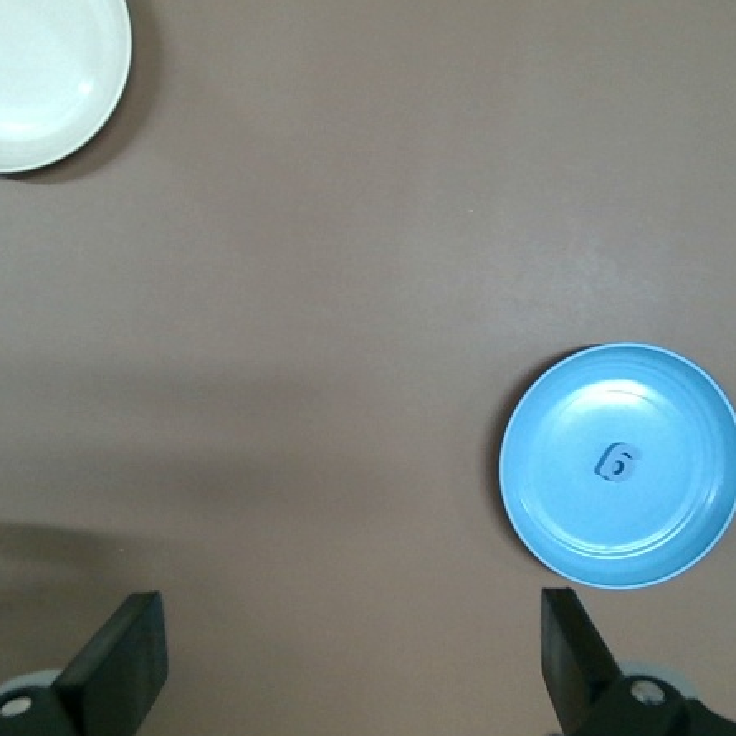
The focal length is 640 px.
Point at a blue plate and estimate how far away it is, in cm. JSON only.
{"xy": [622, 454], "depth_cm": 52.0}
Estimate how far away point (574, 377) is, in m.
0.512
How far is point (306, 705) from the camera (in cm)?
53.3
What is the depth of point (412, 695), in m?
0.535
